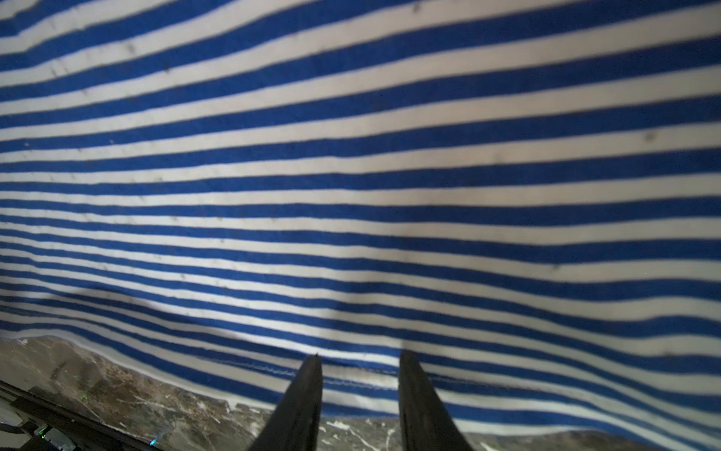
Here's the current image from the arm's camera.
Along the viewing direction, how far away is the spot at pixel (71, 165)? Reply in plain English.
From the lens, the spot at pixel (71, 165) is about 10.6 cm away.
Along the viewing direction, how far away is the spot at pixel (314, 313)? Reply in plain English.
From the lens, the spot at pixel (314, 313) is about 10.3 cm away.
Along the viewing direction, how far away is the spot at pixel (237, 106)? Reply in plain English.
From the lens, the spot at pixel (237, 106) is about 7.5 cm away.
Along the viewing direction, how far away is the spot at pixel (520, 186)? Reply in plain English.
From the lens, the spot at pixel (520, 186) is about 6.3 cm away.
